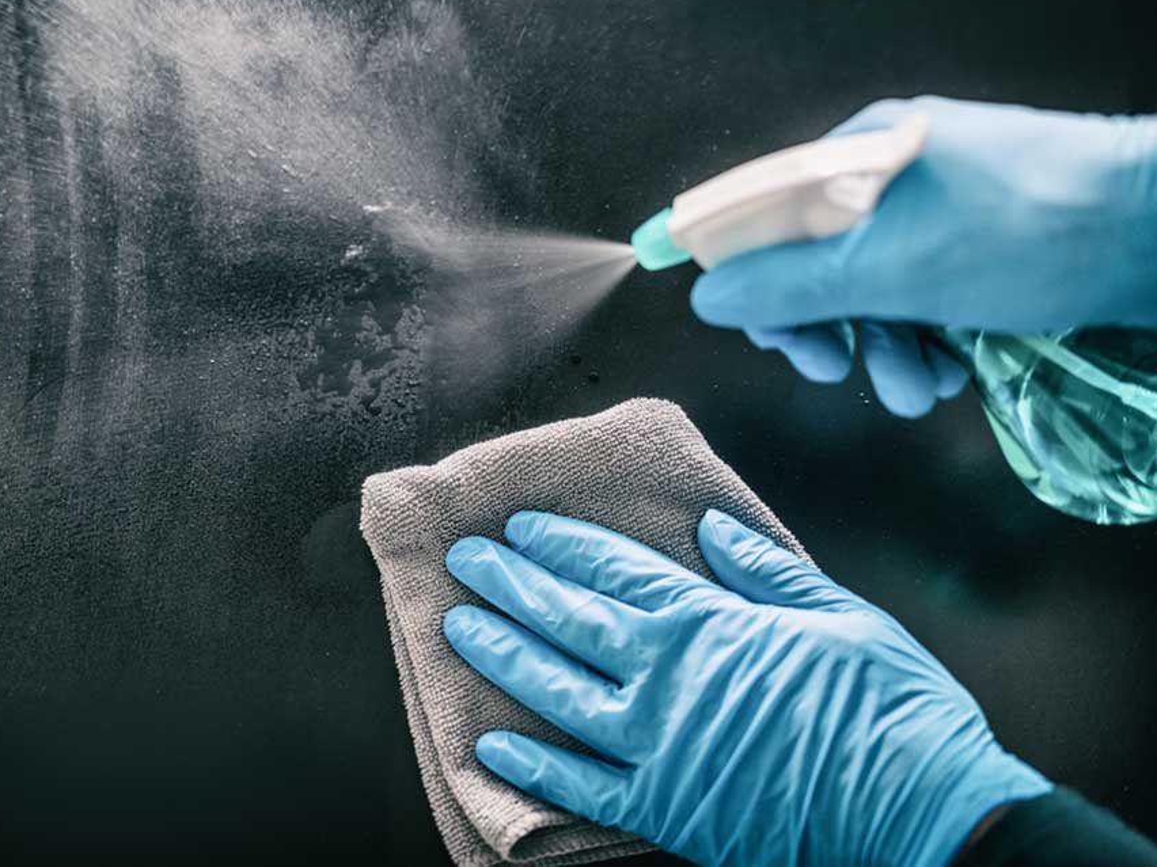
(1) I need the actual distance from the spray trigger seen at 780,198 to the blue nitrile glove seen at 725,702, not the on-screen one.
Solution: 17.1 centimeters
(2) Looking at this photo, would you say the spray trigger is nearer to the camera than the blue nitrile glove seen at 725,702? Return a boolean.
Solution: true
(3) Which is farther from the spot the photo was taken from, the point at 962,225 or the point at 488,185?
Solution: the point at 488,185
(4) How much distance separates the camera from the point at 337,107?
Solution: 49.3 centimeters
